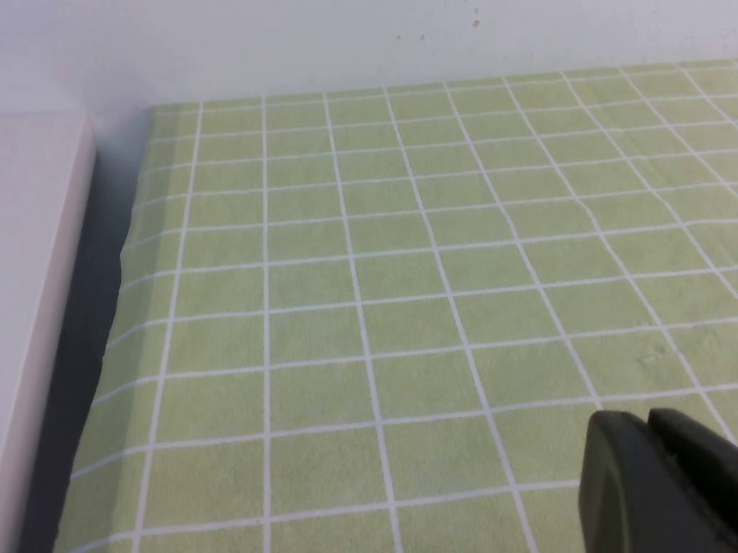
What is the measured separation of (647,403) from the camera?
1.011 feet

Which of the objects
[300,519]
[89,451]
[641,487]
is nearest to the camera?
[641,487]

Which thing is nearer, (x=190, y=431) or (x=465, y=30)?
(x=190, y=431)

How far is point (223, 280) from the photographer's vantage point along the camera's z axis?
0.39 meters

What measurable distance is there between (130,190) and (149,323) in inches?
10.61

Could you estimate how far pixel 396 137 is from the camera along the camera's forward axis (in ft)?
1.65

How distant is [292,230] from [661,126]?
28.3cm

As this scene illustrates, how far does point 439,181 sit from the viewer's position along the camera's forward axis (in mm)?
456

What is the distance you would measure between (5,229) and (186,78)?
7.42 inches

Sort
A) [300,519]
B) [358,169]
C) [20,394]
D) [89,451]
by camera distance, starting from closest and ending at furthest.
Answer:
1. [300,519]
2. [89,451]
3. [20,394]
4. [358,169]

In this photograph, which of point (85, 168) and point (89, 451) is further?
point (85, 168)

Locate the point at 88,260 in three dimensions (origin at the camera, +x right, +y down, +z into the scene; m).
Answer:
(-0.255, -0.017, 0.630)

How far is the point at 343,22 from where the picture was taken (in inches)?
21.19

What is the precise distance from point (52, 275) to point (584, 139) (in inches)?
14.21

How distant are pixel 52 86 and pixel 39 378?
0.914 ft

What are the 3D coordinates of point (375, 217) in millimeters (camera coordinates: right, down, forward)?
(3, -39, 427)

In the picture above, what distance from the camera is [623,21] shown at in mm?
568

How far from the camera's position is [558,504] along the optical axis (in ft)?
0.89

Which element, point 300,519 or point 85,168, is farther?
point 85,168

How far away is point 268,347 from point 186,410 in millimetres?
51

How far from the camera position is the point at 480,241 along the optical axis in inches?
15.93

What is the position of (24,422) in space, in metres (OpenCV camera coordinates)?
(-0.163, 0.068, 0.329)

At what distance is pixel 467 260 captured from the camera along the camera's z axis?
391mm
